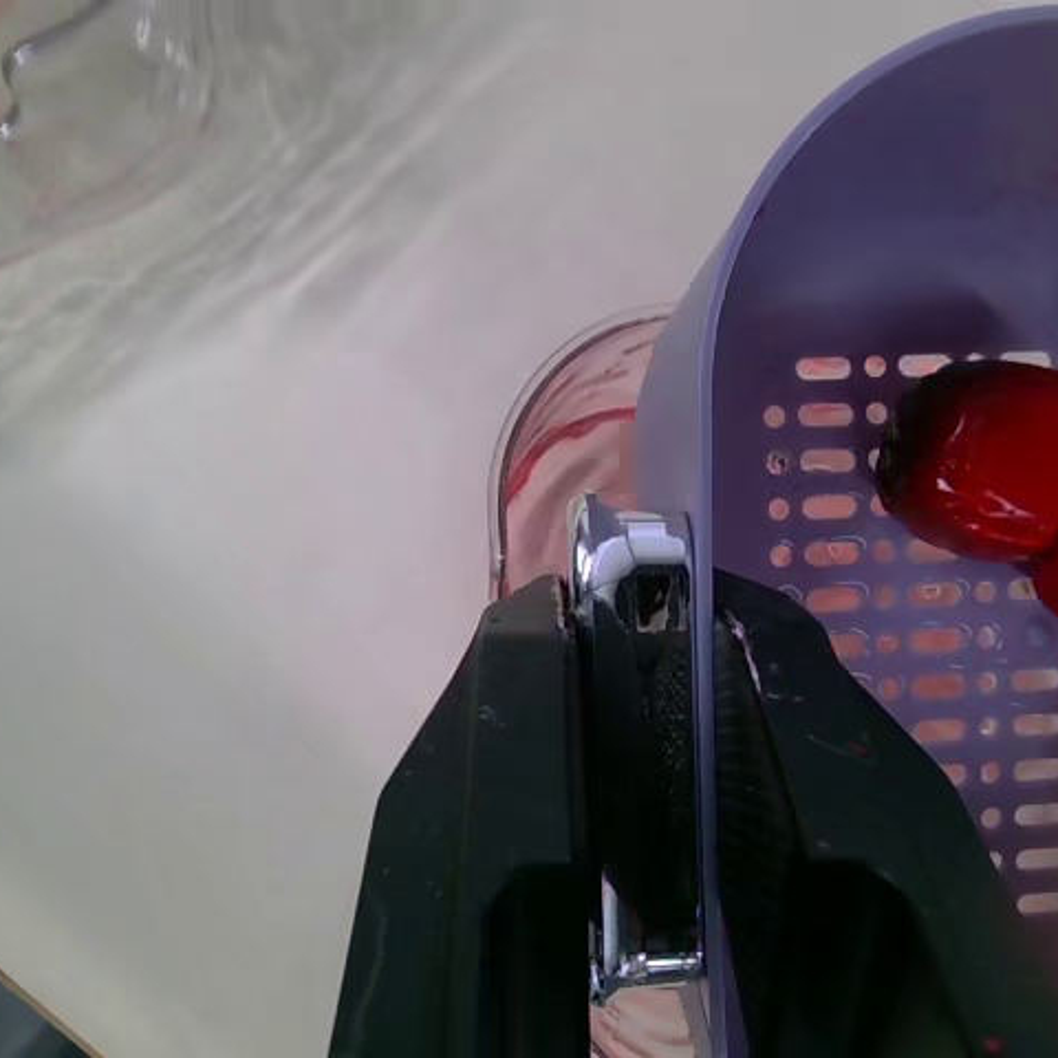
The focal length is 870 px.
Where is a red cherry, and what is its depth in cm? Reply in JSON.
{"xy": [997, 446], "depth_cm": 12.2}
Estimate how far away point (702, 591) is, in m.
0.077
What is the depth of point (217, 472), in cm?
22.8
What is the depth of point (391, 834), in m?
0.061
